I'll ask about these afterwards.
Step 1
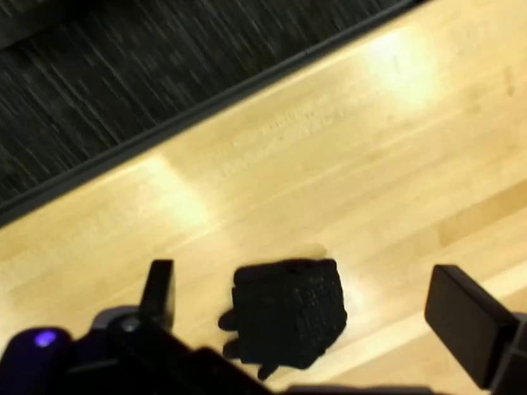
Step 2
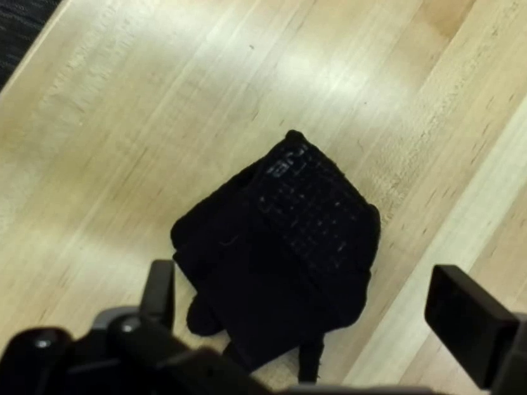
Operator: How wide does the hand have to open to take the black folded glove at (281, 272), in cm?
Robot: approx. 10.2 centimetres
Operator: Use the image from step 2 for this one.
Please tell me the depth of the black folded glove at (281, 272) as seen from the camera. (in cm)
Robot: approx. 23.9 centimetres
